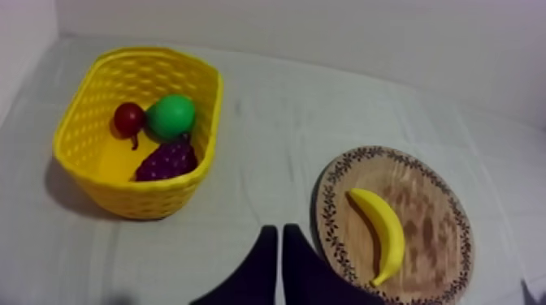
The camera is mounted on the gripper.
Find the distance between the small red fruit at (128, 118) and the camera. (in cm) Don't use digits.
forty-one centimetres
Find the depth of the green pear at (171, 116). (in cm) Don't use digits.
forty-one centimetres
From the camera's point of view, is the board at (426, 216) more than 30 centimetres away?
yep
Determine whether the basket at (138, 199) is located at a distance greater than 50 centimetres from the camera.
nope
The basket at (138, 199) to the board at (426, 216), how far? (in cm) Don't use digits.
forty-five centimetres
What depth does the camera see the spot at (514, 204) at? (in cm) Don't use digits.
fifty-seven centimetres
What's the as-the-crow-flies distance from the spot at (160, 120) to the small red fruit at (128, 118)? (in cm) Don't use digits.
five centimetres
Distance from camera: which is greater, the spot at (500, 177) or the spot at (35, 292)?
the spot at (500, 177)
